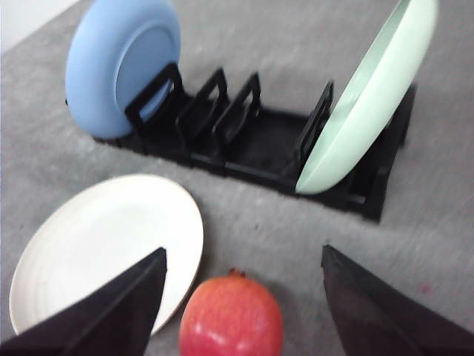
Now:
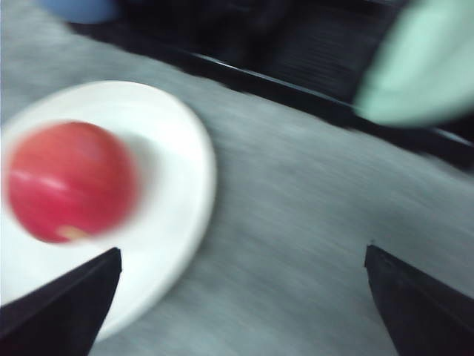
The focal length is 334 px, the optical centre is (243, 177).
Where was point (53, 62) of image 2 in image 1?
[84, 164]
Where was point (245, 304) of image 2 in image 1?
hidden
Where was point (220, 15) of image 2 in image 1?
[203, 128]
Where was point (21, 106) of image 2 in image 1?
[60, 197]
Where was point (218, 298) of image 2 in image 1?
hidden
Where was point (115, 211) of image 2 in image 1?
hidden
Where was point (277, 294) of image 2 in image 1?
hidden
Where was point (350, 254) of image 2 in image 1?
[297, 279]
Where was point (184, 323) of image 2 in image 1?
hidden
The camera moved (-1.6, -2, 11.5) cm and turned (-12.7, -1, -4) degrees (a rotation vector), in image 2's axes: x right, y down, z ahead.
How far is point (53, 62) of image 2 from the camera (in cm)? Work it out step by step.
Same point in image 1: (84, 164)
Lens distortion: small
With the camera's turn undone = (84, 164) rotated by (12.7, 1, 4) degrees = (89, 77)
Parallax in x = 89 - 53 = 36 px
Pixels from centre = 89 - 243 = -154 px
Depth = (focal length * move right - pixels from centre * move ahead) / parallax = (334 * (-1.6) - (-154) * 11.5) / 36 = (-534.4 - (-1771)) / 36 = 1236.6 / 36 = 34.3 cm
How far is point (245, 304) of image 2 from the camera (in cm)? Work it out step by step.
Same point in image 1: hidden, so can't triangulate
Depth by eye ~ 20.7 cm
